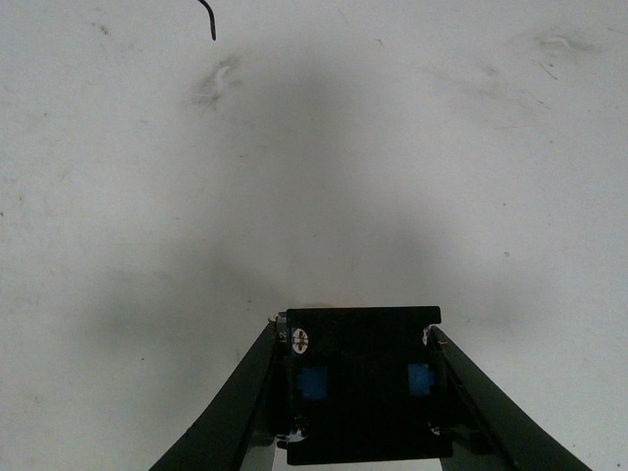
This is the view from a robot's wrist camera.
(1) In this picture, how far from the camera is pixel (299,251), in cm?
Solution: 16.4 cm.
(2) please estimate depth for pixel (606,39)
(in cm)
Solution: 20.4 cm.
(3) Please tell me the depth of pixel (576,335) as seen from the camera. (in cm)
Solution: 16.2 cm.
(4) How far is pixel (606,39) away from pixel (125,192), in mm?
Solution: 252 mm.
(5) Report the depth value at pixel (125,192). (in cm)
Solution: 16.6 cm.
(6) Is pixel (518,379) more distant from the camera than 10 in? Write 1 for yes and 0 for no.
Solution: 0
